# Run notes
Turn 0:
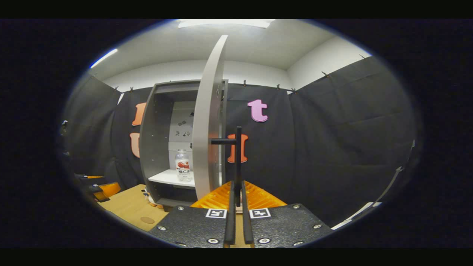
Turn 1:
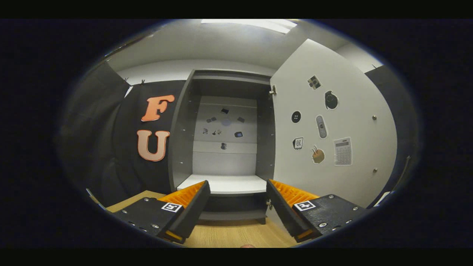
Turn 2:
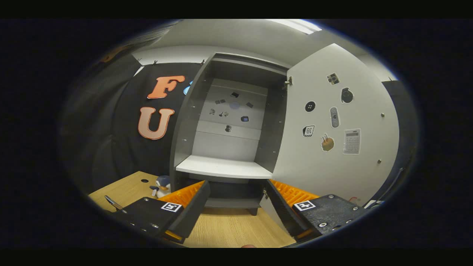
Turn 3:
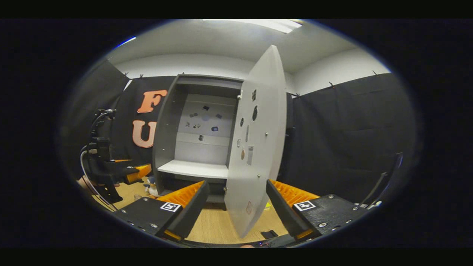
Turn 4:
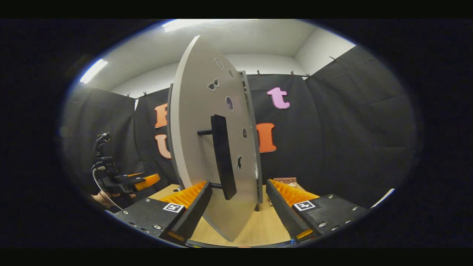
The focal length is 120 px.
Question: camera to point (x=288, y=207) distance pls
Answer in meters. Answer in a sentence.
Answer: Looking through the camera, point (x=288, y=207) is about 0.073 m away.

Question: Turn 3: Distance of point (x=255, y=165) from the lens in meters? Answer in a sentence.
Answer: Point (x=255, y=165) sits 0.224 m from the camera.

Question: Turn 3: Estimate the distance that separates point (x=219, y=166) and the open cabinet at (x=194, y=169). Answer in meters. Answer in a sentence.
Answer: Between point (x=219, y=166) and the open cabinet at (x=194, y=169), the distance is 0.189 m.

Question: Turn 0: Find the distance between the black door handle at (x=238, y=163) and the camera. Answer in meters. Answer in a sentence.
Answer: The distance from the camera to the black door handle at (x=238, y=163) is 0.135 m.

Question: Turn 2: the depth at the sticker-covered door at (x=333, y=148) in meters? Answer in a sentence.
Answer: The camera is separated from the sticker-covered door at (x=333, y=148) by 0.192 m.

